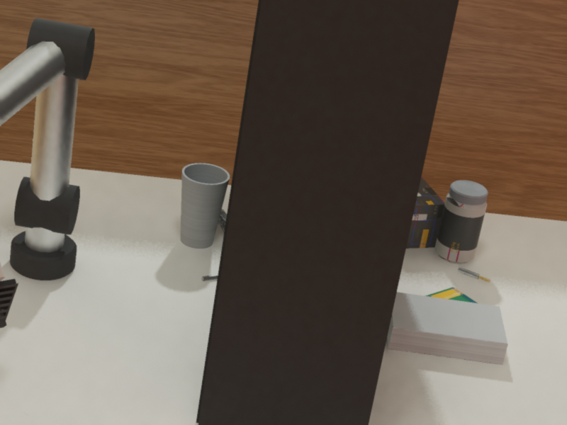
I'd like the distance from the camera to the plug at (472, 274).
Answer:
2.14 metres
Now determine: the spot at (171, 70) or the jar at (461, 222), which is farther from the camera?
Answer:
the spot at (171, 70)
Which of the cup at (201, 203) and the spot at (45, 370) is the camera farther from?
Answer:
the cup at (201, 203)
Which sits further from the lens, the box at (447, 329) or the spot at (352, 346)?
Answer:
the box at (447, 329)
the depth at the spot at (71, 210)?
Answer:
1.92 metres
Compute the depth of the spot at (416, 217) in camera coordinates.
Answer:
2.17 metres
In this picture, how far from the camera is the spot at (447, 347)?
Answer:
1.92 metres
